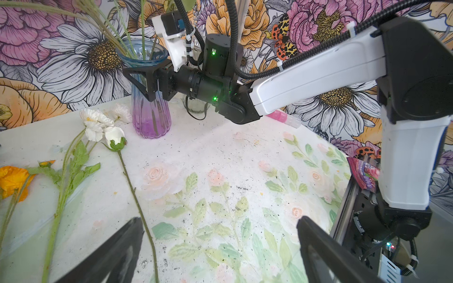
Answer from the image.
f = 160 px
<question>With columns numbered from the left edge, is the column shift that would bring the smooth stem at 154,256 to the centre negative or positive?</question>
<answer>Positive.</answer>
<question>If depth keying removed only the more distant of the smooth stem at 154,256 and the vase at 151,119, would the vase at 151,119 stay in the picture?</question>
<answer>No.</answer>
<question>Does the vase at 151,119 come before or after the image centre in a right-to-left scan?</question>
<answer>After.</answer>
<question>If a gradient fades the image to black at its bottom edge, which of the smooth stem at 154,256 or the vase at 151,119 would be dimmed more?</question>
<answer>The smooth stem.</answer>
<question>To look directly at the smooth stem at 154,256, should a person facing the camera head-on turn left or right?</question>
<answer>Right.</answer>
